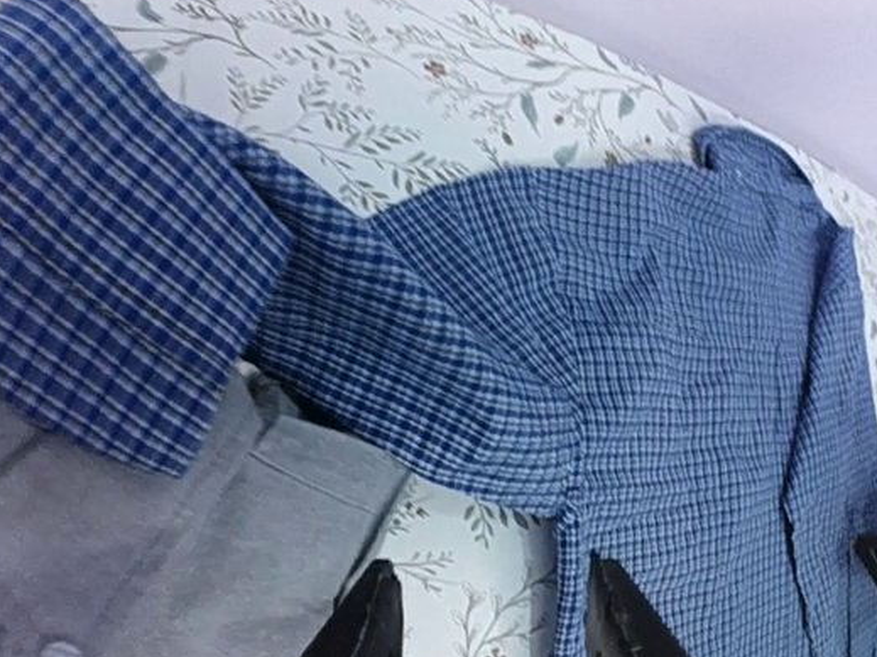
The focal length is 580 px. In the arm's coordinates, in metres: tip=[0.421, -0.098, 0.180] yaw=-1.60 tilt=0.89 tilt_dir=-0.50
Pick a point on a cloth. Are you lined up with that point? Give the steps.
Cloth: pixel (120, 260)
Going straight down, the gripper lands at: (347, 529)
Offset right in the image ≈ -0.077 m
Offset up in the image ≈ 0.065 m
Image right, in the arm's axes = (cos(yaw), sin(yaw)) = (cos(-1.60), sin(-1.60)) = (-0.029, -1.000)
Image up, in the arm's axes = (-sin(yaw), cos(yaw)) = (1.000, -0.029)
Move = offset right × image right + offset up × image up = -0.077 × (-0.029, -1.000) + 0.065 × (1.000, -0.029) = (0.067, 0.075) m
Target = tip + move = (0.421, -0.098) + (0.067, 0.075) = (0.488, -0.023) m
Distance to move = √(0.067² + 0.075²) = 0.101 m
Lined up (within 0.02 m)? 0.101 ≥ 0.02, so no
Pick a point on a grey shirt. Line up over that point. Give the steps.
Grey shirt: pixel (117, 585)
Going straight down, the gripper lands at: (347, 529)
Offset right in the image ≈ -0.073 m
Offset up in the image ≈ -0.017 m
Image right, in the arm's axes = (cos(yaw), sin(yaw)) = (cos(-1.60), sin(-1.60)) = (-0.029, -1.000)
Image up, in the arm's axes = (-sin(yaw), cos(yaw)) = (1.000, -0.029)
Move = offset right × image right + offset up × image up = -0.073 × (-0.029, -1.000) + (-0.017) × (1.000, -0.029) = (-0.015, 0.073) m
Target = tip + move = (0.421, -0.098) + (-0.015, 0.073) = (0.406, -0.025) m
Distance to move = √((-0.015)² + 0.073²) = 0.075 m
Lined up to begin with (within 0.02 m)? 0.075 ≥ 0.02, so no
